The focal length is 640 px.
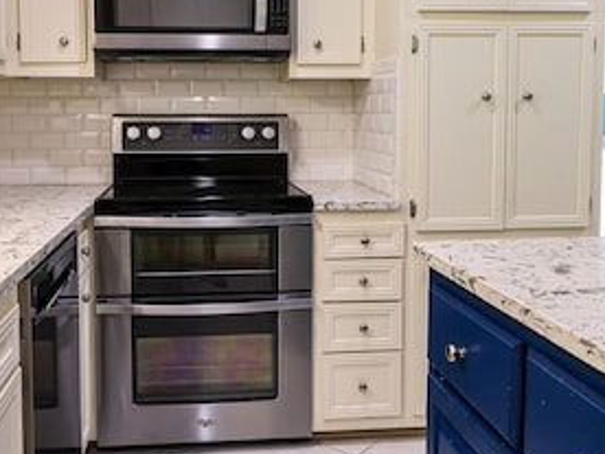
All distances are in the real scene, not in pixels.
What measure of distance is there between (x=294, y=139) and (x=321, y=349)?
99cm

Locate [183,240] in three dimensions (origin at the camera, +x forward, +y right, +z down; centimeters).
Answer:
(235, -45, 4)

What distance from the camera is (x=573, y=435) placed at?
0.97 m

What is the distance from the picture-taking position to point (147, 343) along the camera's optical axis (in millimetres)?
2374

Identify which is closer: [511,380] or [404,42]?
[511,380]

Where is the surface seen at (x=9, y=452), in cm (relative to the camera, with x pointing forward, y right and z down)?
(131, -60, 46)

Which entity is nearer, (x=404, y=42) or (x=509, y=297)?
(x=509, y=297)

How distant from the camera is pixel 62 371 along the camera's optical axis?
5.84 ft

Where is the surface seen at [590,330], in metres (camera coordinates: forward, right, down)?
(0.93, 0.38, 0.13)

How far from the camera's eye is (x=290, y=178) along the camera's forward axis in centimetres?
298

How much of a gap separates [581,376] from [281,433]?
5.72 ft

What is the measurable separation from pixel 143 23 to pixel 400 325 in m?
1.54

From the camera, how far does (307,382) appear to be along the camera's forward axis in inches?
99.4

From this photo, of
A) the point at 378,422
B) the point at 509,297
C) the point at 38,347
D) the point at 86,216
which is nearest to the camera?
the point at 509,297

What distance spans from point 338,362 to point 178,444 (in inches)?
26.8

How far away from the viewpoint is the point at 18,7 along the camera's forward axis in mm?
2431

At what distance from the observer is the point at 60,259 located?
1736 millimetres

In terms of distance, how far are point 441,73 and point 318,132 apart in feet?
2.39

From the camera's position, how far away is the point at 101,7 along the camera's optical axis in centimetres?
234

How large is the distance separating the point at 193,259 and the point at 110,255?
12.0 inches

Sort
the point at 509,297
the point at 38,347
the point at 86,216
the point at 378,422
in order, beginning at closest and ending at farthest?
the point at 509,297 → the point at 38,347 → the point at 86,216 → the point at 378,422

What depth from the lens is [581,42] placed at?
2.53m
